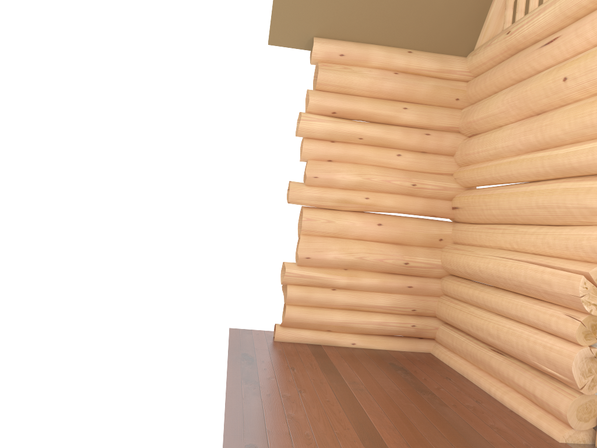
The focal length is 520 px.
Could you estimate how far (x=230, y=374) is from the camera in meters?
5.67

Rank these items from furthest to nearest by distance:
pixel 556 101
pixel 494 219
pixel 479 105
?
pixel 479 105 → pixel 494 219 → pixel 556 101

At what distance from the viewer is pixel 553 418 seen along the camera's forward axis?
16.0 feet

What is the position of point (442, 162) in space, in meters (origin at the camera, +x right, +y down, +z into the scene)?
(2.12, -0.91, 7.62)

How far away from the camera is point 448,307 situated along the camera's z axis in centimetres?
731

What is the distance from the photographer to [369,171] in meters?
7.46

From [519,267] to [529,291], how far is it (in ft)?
0.89

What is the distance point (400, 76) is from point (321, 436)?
17.0ft

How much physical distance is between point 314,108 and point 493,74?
2.41 meters

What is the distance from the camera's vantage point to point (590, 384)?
4.55 m

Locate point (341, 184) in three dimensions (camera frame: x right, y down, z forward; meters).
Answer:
(0.63, -0.57, 7.44)

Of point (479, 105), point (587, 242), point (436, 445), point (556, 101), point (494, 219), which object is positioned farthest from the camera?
point (479, 105)

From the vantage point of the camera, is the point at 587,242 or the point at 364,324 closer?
the point at 587,242

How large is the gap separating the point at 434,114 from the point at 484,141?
1039 mm

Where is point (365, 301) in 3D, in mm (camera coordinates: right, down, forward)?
(973, 1134, 7533)

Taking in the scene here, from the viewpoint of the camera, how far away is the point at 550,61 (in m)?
5.62

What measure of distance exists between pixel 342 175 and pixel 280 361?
2.73 meters

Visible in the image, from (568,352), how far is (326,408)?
7.42 feet

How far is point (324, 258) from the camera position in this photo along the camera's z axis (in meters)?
7.38

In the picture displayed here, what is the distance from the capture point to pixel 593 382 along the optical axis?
4.56 metres

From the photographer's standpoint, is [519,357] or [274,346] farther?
[274,346]

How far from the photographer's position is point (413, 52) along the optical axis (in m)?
7.50
